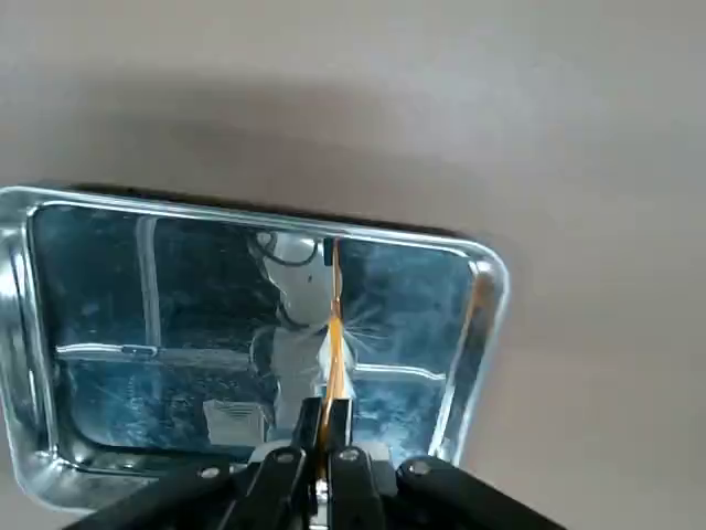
(1) Would you say the point at 109,237 sits under 50 centimeters away from the camera? Yes or no?
Solution: Yes
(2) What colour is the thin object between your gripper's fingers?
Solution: It is orange.
(3) Quick check: how far is the point at 441,498 from the spot at pixel 333,330? I need it in centimetres. Use a full sentence.
Solution: The real-world distance between the point at 441,498 and the spot at pixel 333,330 is approximately 11.5 centimeters.
(4) whats closer to the camera the spot at pixel 333,330 or the point at 158,342
Use a full sentence.
Solution: In this photo, of the spot at pixel 333,330 and the point at 158,342, the one closer to the camera is the spot at pixel 333,330.
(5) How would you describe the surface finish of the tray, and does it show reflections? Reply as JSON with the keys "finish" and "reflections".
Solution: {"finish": "shiny metallic", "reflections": true}
(6) What depth does the camera see the point at 441,498 at? I need it in centimetres. Use a full sentence.
Solution: In this image, the depth of the point at 441,498 is roughly 9.1 centimeters.
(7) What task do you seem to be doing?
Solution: I seem to be holding a thin tool over a metal tray, perhaps to wipe or brush it or to put the tool down in it.
